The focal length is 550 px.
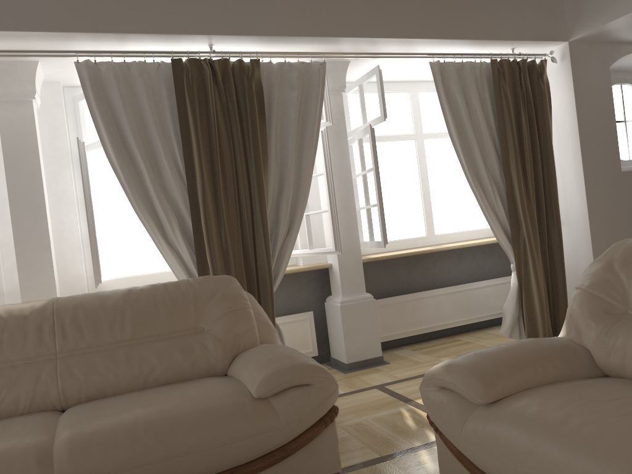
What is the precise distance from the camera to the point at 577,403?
157 centimetres

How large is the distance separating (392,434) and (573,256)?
259 cm

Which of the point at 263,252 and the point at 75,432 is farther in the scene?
the point at 263,252

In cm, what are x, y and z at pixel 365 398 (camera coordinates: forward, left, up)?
(338, -31, -100)

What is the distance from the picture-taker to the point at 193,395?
84.8 inches

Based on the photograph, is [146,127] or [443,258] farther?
[443,258]

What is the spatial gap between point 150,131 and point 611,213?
3.58 m

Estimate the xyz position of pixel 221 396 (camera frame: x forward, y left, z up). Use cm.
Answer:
(212, 37, -62)

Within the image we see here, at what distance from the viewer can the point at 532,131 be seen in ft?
14.1

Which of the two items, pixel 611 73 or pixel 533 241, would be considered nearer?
pixel 533 241

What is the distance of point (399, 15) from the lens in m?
3.74

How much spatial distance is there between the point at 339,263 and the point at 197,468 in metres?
2.31

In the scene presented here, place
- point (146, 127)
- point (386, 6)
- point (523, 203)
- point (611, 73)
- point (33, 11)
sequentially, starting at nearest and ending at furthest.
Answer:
point (33, 11), point (146, 127), point (386, 6), point (523, 203), point (611, 73)

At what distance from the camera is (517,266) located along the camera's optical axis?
13.8ft

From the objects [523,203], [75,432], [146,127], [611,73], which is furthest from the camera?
[611,73]

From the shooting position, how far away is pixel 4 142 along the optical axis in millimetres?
3333

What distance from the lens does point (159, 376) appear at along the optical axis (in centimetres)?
244

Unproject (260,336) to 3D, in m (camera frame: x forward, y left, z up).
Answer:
(2.74, 0.28, -0.50)

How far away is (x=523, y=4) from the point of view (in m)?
4.14

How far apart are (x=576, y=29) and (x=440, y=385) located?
3494mm

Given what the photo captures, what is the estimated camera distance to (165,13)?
10.4 feet

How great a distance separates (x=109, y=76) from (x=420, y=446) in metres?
2.66

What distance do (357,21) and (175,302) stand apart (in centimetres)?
222
